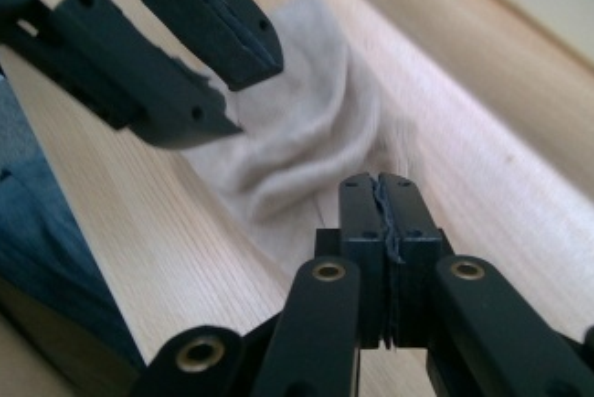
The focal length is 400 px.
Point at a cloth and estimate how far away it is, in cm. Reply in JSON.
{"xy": [324, 136], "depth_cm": 14.8}
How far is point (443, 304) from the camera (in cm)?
5.7
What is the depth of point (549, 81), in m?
0.171
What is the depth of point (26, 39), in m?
0.073
